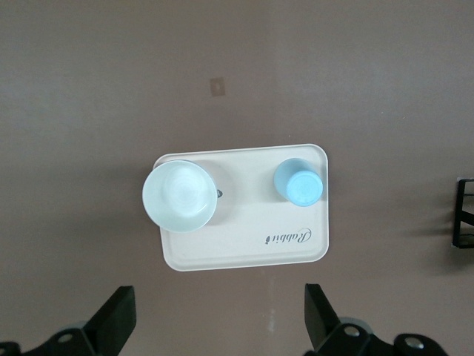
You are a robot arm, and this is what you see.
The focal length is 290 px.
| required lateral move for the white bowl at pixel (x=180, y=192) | left |
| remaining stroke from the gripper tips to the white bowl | 33.8 centimeters |
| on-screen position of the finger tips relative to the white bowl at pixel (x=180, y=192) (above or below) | below |
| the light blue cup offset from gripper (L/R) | right 9.6 centimeters |
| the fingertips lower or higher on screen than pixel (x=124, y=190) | lower |
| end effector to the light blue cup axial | 26.7 centimeters |
